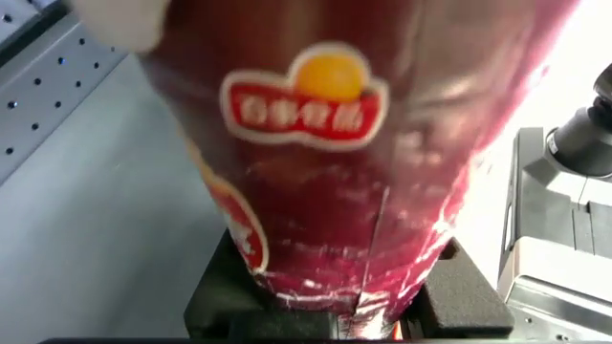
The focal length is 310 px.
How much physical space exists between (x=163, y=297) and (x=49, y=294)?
0.070 meters

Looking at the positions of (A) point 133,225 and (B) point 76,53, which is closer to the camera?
(A) point 133,225

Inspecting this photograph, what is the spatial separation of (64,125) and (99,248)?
0.386 feet

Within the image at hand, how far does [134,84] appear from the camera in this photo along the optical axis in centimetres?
29.7

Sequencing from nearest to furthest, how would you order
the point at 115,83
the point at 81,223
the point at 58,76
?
the point at 81,223 < the point at 58,76 < the point at 115,83

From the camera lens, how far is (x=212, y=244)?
0.220m

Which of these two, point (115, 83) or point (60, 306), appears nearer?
point (60, 306)

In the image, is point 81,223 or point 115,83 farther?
point 115,83

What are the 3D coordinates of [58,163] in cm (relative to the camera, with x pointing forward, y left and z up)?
(24.4, 19.3, 1.1)

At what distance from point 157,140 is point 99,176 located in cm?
5.0

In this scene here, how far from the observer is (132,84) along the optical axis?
0.296 meters

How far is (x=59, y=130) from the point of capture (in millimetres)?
256

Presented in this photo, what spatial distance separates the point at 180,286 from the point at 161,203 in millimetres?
64

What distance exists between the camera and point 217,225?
0.227 metres

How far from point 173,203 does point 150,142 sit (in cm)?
6.4

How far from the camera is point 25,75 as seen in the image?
0.230 meters

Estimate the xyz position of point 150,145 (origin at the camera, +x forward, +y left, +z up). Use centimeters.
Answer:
(26.2, 13.0, 2.7)

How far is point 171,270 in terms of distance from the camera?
209 mm

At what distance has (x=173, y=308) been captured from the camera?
200 millimetres

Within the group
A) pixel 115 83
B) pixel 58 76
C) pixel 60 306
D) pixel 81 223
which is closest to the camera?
pixel 60 306

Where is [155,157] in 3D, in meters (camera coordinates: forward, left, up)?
(0.256, 0.123, 0.017)

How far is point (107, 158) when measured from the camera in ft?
0.827

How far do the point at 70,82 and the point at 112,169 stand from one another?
84 mm
